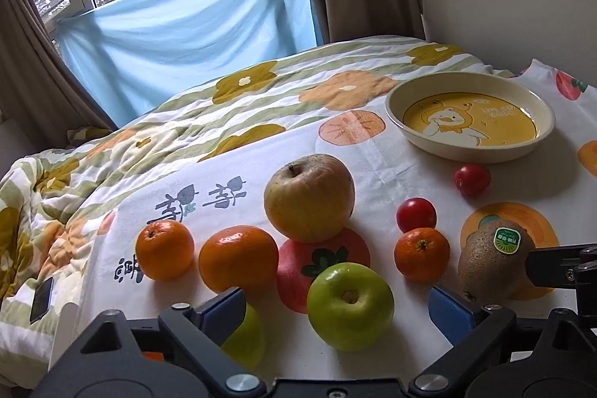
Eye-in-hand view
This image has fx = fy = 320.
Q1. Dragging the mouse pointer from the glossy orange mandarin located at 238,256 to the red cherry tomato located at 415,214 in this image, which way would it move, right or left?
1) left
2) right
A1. 2)

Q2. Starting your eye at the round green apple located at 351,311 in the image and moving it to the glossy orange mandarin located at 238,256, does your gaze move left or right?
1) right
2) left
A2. 2)

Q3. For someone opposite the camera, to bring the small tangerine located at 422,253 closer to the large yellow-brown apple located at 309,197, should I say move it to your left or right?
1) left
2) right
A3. 2)

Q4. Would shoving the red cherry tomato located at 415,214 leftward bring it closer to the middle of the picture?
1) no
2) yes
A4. 2)

